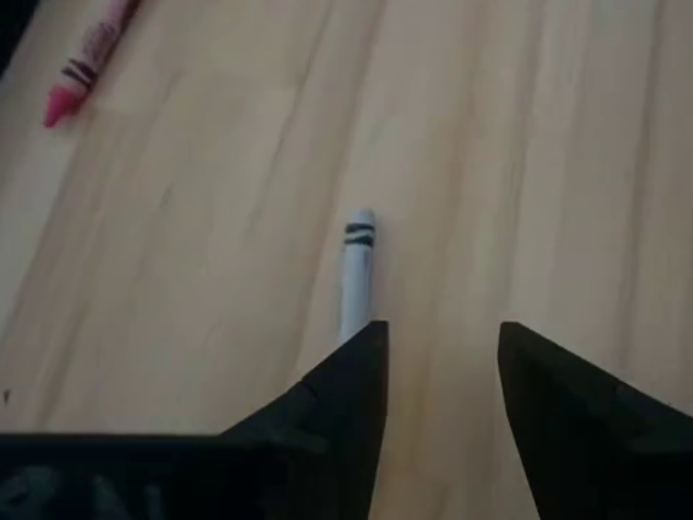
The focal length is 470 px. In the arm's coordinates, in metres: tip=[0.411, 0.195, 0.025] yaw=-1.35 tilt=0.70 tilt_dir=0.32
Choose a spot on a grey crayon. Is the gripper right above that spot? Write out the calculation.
Grey crayon: pixel (357, 275)
Where the gripper would land: (449, 361)
Offset right in the image ≈ -0.026 m
Offset up in the image ≈ 0.024 m
Image right, in the arm's axes = (cos(yaw), sin(yaw)) = (cos(-1.35), sin(-1.35)) = (0.219, -0.976)
Image up, in the arm's axes = (-sin(yaw), cos(yaw)) = (0.976, 0.219)
Move = offset right × image right + offset up × image up = -0.026 × (0.219, -0.976) + 0.024 × (0.976, 0.219) = (0.018, 0.031) m
Goal = tip + move = (0.411, 0.195) + (0.018, 0.031) = (0.429, 0.226) m
Distance to move = √(0.018² + 0.031²) = 0.036 m
Lined up (within 0.02 m)? 0.036 ≥ 0.02, so no
